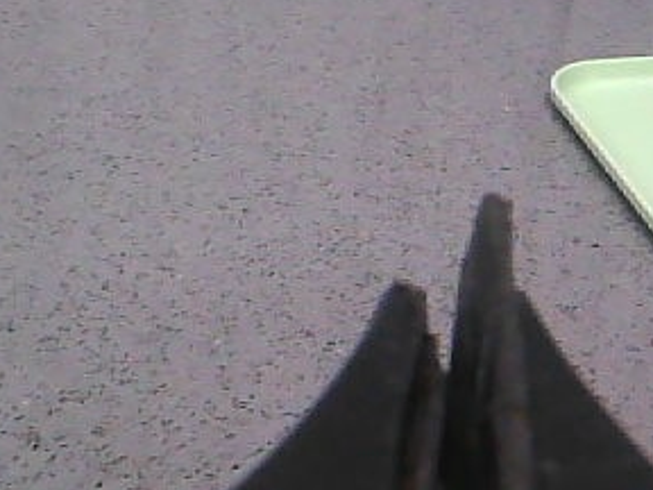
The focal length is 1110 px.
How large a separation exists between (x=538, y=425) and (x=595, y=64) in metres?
0.538

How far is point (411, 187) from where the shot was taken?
51.5 cm

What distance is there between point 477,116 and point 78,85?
213mm

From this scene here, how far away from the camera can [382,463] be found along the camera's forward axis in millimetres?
85

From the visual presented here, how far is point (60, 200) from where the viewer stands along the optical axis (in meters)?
0.509

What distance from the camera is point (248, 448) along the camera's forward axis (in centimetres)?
38.0

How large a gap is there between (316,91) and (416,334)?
1.642 feet

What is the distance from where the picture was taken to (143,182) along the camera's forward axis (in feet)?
1.712

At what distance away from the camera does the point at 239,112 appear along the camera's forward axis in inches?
22.95

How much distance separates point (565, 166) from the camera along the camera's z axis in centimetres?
52.9

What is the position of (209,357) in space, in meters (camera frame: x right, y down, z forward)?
(-0.041, 0.040, 0.419)

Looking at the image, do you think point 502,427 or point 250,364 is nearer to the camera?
point 502,427

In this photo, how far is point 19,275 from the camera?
462 millimetres

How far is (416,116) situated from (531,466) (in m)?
0.502

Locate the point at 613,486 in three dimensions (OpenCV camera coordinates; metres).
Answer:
(0.021, 0.017, 0.081)

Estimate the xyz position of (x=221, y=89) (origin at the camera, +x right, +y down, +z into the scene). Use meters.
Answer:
(-0.057, -0.083, 0.603)

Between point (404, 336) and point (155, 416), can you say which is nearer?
point (404, 336)

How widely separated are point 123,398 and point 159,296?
58 mm

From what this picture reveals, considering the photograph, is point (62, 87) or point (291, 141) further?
point (62, 87)

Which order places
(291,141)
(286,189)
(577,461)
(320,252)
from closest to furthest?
(577,461)
(320,252)
(286,189)
(291,141)

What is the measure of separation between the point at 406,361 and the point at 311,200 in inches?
15.88

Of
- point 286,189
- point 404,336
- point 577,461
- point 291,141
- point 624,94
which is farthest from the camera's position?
point 624,94

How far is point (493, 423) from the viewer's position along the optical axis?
3.71 inches
